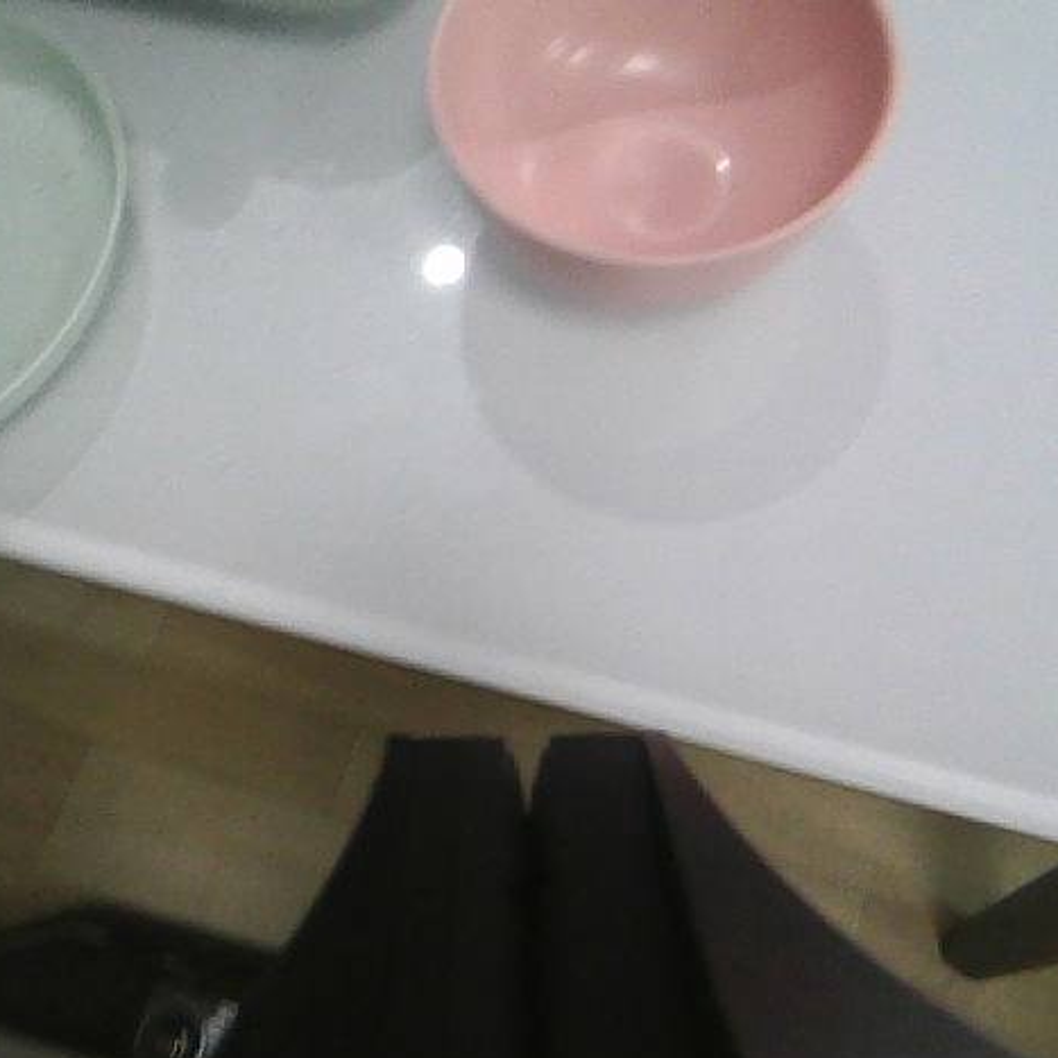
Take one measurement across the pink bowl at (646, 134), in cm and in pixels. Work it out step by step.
True size: about 13.0 cm
Edges: (440, 134), (877, 134)
Size in pixels = 877 - 440 = 437 px
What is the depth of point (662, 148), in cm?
37.3
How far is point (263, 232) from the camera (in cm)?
38.0
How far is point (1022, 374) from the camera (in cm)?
35.3
